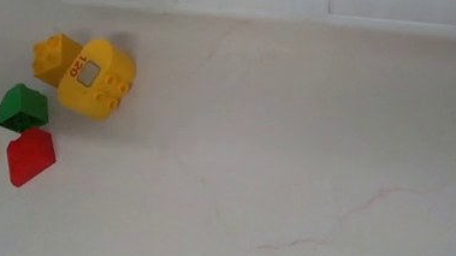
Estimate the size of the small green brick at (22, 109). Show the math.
Physical size ≈ 4.2 cm
Endpoints: (1, 101), (47, 118)
Size in the image = √((47 - 1)² + (118 - 101)²) = 49 px
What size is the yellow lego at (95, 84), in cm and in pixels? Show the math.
Physical size ≈ 5.9 cm
Endpoints: (76, 111), (120, 50)
Size in the image = √((120 - 76)² + (111 - 50)²) = 75 px
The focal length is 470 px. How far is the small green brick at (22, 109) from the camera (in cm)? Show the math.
Depth = focal length × physical size / size in the image = 470 × 4.2 / 49 = 40.3 cm
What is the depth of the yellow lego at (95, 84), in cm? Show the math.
Depth = focal length × physical size / size in the image = 470 × 5.9 / 75 = 37.0 cm
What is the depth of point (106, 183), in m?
0.372
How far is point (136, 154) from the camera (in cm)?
36.6
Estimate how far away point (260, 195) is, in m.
0.306
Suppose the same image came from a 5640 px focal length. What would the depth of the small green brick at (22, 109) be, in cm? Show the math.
Depth = focal length × physical size / size in the image = 5640 × 4.2 / 49 = 483.4 cm
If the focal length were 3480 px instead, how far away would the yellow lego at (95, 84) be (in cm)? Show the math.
Depth = focal length × physical size / size in the image = 3480 × 5.9 / 75 = 273.8 cm
